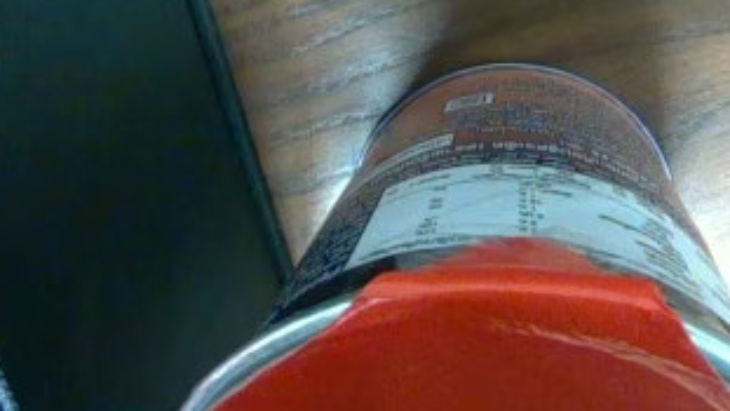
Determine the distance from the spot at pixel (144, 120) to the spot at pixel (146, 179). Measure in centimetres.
1.0 cm
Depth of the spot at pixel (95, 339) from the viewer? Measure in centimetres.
10.9 cm
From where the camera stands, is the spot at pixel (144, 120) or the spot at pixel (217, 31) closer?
The spot at pixel (144, 120)
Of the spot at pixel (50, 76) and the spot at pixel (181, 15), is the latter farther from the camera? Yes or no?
Yes
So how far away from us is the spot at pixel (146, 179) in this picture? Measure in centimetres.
12.7 cm
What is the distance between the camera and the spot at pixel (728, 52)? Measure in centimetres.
13.9 cm
